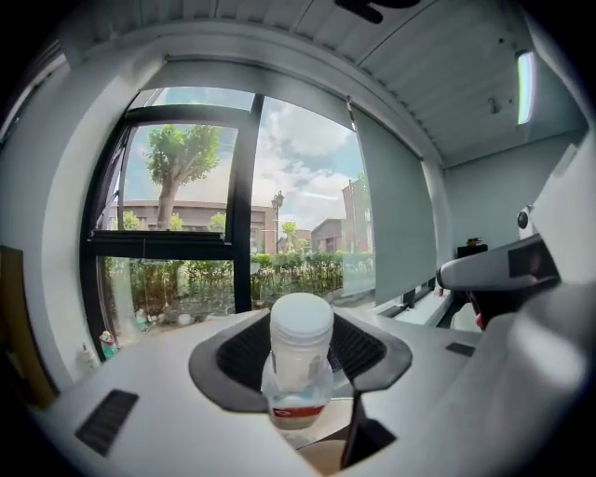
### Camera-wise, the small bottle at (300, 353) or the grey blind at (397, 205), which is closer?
Of the small bottle at (300, 353) and the grey blind at (397, 205), the camera is closer to the small bottle.

